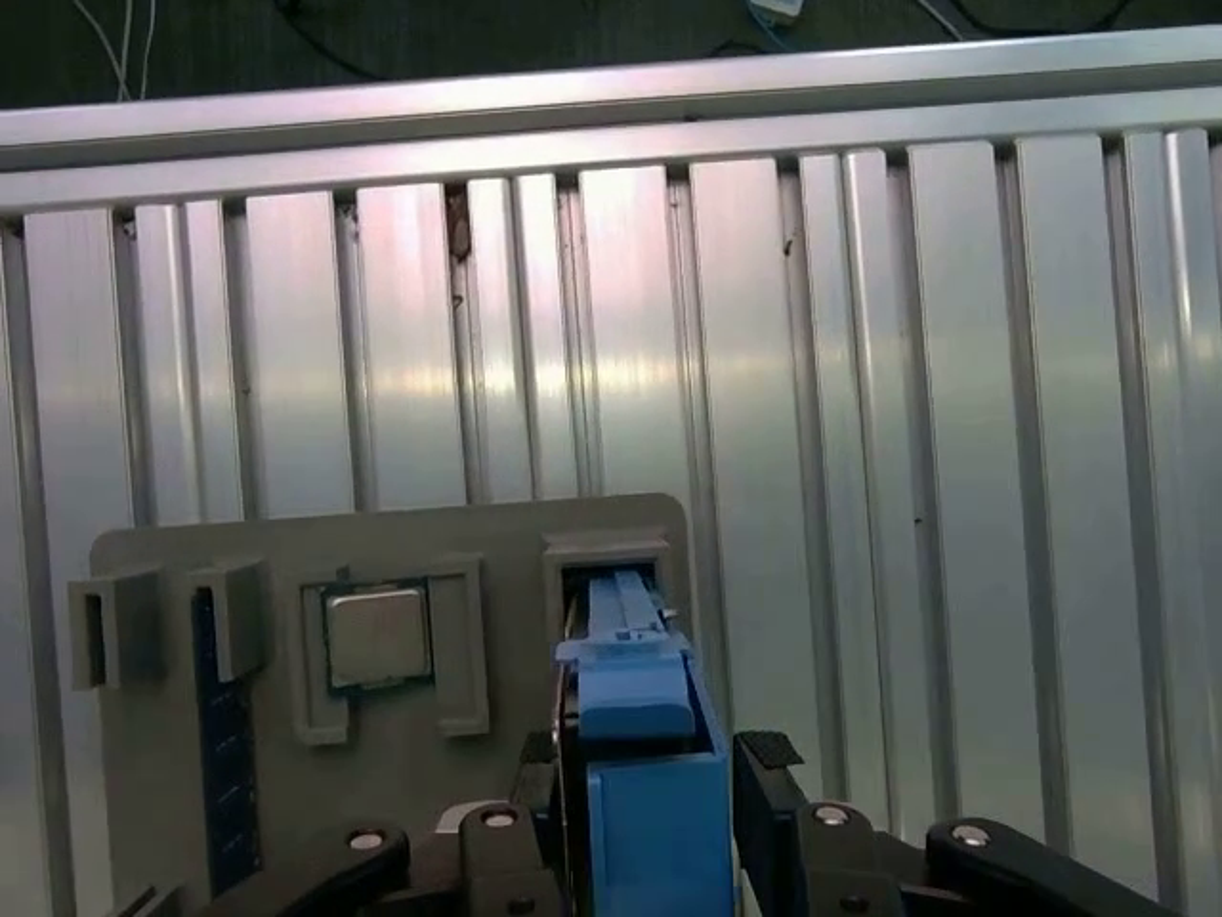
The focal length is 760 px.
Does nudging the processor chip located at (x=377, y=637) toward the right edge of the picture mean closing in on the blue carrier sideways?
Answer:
yes
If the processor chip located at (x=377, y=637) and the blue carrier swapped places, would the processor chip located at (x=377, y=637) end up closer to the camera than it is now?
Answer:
yes
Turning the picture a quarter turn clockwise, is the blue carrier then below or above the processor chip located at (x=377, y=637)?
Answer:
below
